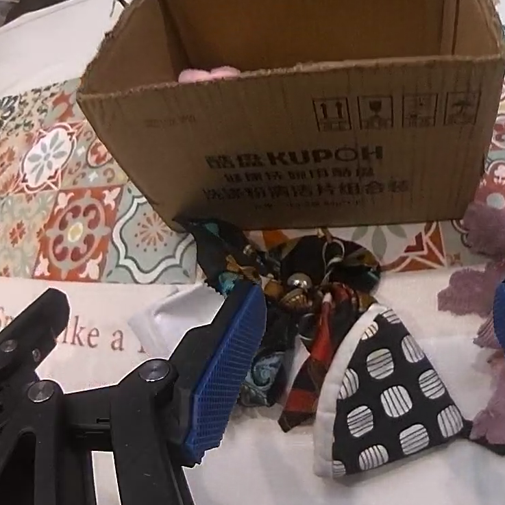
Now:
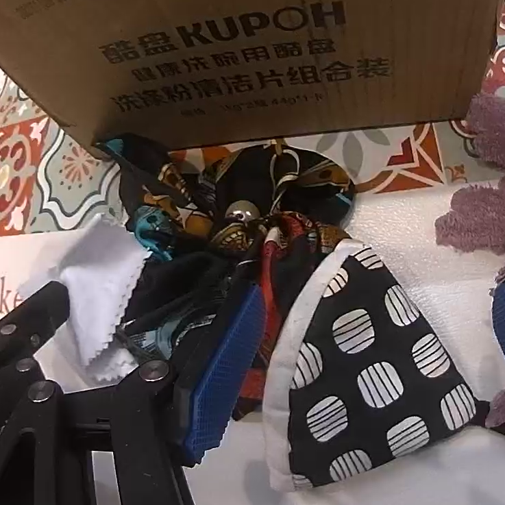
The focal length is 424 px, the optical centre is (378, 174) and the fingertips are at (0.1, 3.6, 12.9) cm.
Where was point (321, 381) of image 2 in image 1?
[357, 395]
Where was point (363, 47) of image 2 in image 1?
[393, 173]
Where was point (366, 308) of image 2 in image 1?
[389, 349]
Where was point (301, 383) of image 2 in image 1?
[344, 395]
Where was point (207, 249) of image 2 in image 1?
[277, 306]
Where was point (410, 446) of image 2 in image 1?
[415, 446]
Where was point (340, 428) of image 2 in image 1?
[368, 428]
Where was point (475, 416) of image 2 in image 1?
[462, 430]
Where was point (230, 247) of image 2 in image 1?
[294, 305]
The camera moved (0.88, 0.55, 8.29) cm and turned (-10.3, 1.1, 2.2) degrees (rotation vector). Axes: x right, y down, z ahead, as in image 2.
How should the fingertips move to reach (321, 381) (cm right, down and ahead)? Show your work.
Same point in image 1: (357, 395)
Lens distortion: too large to triangulate
Depth by eye ≈ 13.9 cm
Right of the camera ≈ -2.0 cm
Down from the camera ≈ 7.5 cm
From the fingertips = (right, down, depth) - fingertips = (-2.0, 7.5, 13.9) - (0.1, 3.6, 12.9) = (-2.1, 3.9, 1.0) cm
Would closing now pinch that exact spot? no
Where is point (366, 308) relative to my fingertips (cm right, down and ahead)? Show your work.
Same point in image 1: (389, 349)
Lens distortion: too large to triangulate
Depth by eye ≈ 15.4 cm
Right of the camera ≈ -0.4 cm
Down from the camera ≈ 5.1 cm
From the fingertips = (right, down, depth) - fingertips = (-0.4, 5.1, 15.4) - (0.1, 3.6, 12.9) = (-0.5, 1.5, 2.5) cm
Would closing now pinch that exact spot? no
